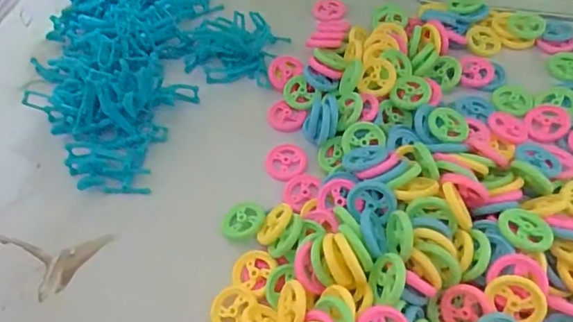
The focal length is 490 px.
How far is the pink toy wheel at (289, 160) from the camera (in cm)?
35.7
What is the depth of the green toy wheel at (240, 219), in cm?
32.7
